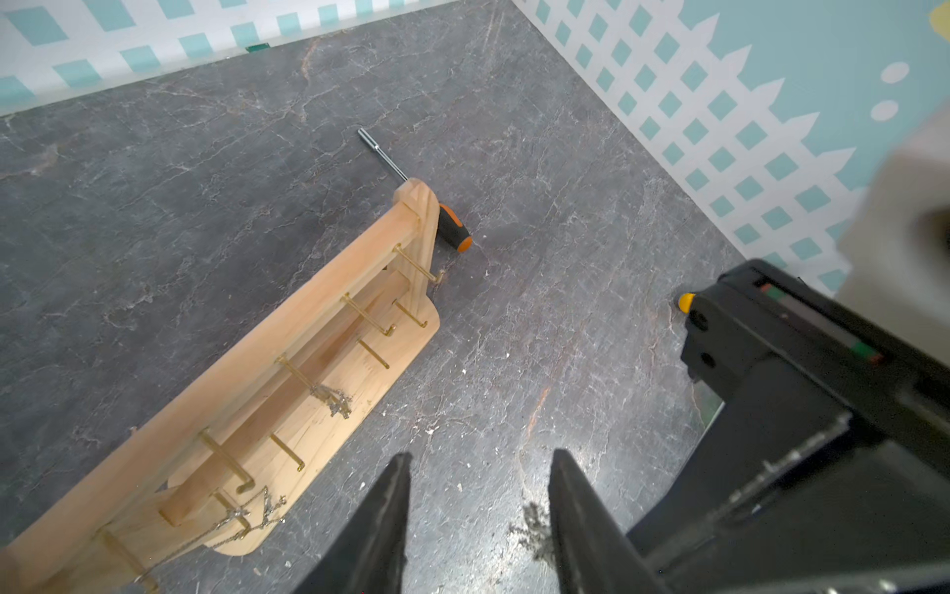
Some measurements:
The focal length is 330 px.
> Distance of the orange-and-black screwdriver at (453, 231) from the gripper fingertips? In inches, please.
12.1 inches
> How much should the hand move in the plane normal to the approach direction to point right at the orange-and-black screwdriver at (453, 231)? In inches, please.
1.1 inches to the left, 1.2 inches down
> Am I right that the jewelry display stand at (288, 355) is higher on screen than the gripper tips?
yes
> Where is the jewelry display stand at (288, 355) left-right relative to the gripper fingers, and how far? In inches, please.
3.7 inches to the left
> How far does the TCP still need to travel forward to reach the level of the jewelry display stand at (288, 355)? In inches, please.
2.7 inches
